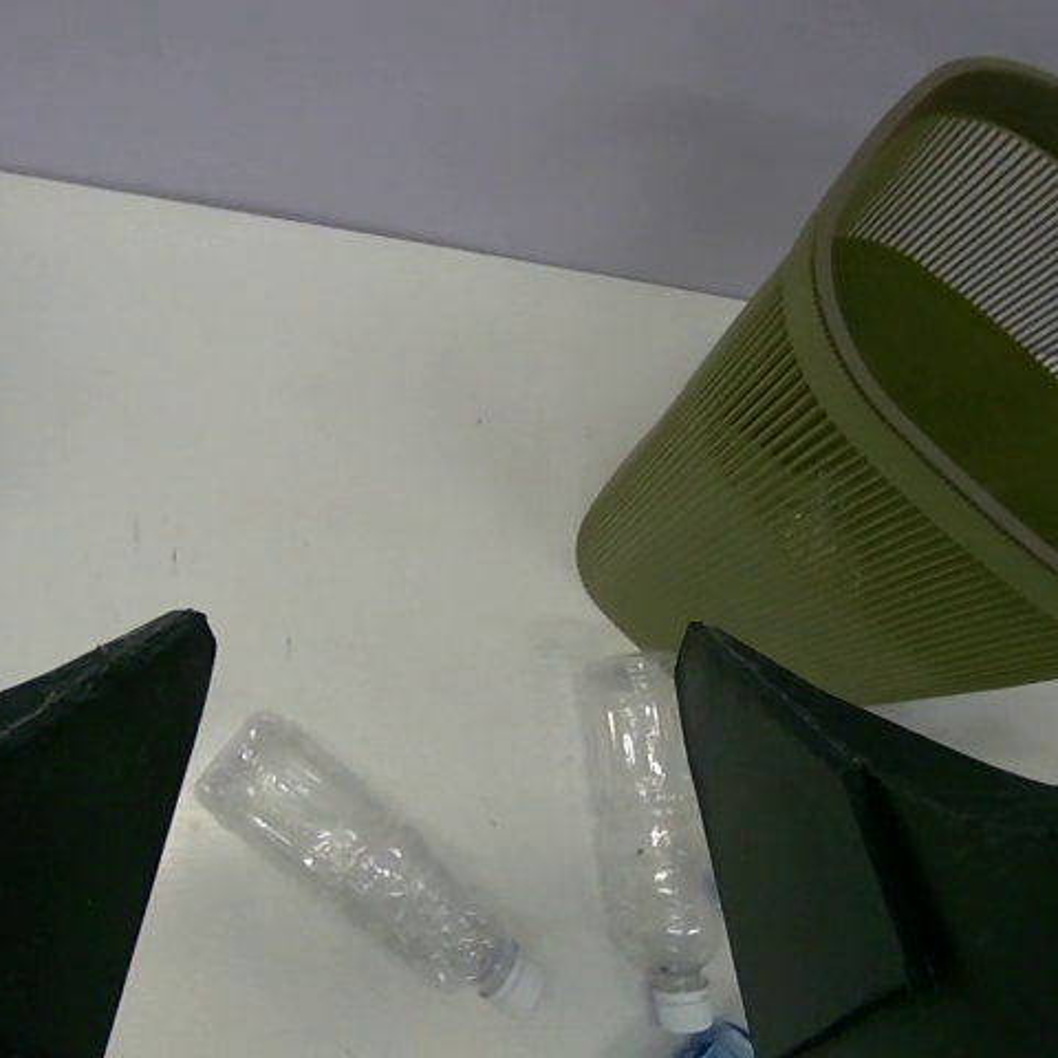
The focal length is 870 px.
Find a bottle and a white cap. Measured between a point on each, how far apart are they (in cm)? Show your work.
Bottle: pixel (272, 787), depth ≈ 48.6 cm
White cap: pixel (684, 1012), depth ≈ 47.4 cm
Difference across the image ≈ 26.0 cm
Depth difference = 48.6 − 47.4 = 1.2 cm
Total distance = √(difference across the image² + depth difference²) = √(26.0² + 1.2²) = 26.0 cm
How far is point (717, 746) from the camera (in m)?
0.125
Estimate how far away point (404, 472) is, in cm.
58.1
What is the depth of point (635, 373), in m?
0.664
